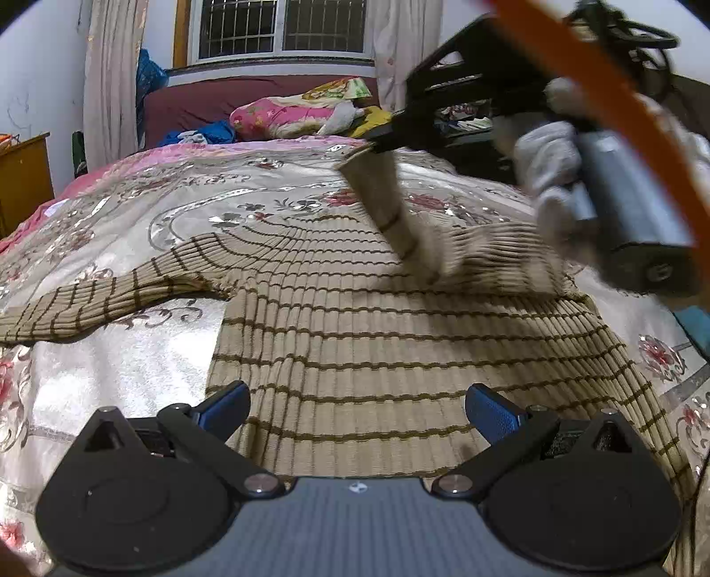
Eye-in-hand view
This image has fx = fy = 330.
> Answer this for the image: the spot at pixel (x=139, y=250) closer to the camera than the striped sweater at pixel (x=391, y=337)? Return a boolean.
false
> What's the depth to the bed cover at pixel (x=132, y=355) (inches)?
7.7 inches
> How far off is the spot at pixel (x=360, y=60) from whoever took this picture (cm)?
177.5 centimeters
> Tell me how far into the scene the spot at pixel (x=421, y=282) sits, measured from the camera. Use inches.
11.1 inches
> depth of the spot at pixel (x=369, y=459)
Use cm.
16.1 centimeters
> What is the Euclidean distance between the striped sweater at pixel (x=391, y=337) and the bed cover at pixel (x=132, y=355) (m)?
0.190 meters
